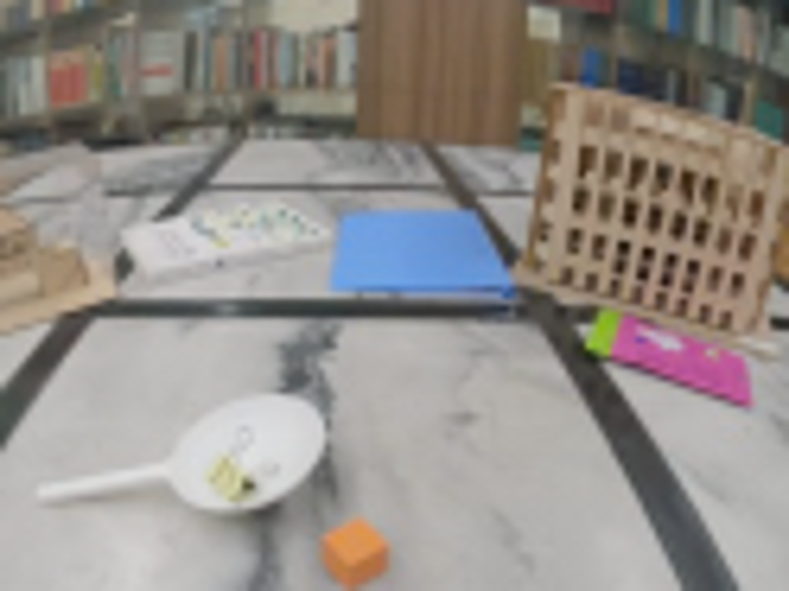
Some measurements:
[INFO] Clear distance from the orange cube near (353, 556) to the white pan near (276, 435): 5.1 centimetres
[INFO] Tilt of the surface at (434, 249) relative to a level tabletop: 1°
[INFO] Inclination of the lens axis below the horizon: 25°
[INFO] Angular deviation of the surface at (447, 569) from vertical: 90°
